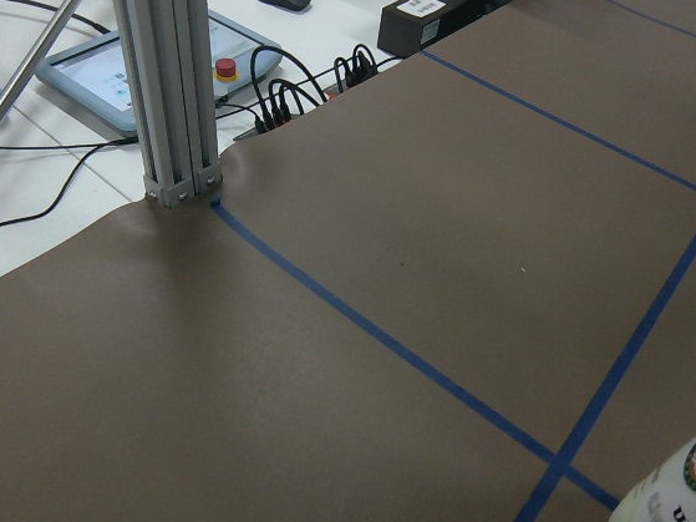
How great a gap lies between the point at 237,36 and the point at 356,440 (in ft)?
2.242

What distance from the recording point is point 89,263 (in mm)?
459

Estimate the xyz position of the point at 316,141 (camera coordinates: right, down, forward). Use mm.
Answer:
(-32, -124, 596)

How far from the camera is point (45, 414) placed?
0.375 meters

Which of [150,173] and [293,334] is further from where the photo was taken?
[150,173]

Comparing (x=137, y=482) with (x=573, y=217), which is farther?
(x=573, y=217)

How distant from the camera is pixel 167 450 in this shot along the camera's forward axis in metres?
0.369

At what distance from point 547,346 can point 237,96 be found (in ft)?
1.733

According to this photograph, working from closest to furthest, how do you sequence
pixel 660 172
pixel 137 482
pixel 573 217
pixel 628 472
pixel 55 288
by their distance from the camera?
1. pixel 137 482
2. pixel 628 472
3. pixel 55 288
4. pixel 573 217
5. pixel 660 172

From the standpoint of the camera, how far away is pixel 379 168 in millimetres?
577

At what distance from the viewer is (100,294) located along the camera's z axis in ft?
1.446

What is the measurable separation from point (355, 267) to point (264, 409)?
0.148 m

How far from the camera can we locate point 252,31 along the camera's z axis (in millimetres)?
868

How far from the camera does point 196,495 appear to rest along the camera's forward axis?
0.353 m

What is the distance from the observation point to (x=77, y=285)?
44.3 centimetres

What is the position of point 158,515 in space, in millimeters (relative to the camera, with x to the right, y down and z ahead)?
(-113, 151, 343)

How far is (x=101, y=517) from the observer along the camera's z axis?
0.339 metres

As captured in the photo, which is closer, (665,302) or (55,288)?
(55,288)

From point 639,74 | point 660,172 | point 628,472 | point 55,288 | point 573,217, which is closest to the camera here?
point 628,472

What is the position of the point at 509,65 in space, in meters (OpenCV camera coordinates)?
(0.207, -0.251, 0.742)

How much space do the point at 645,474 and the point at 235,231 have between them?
360 millimetres

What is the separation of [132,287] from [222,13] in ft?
2.195

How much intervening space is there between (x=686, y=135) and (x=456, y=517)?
0.548 m
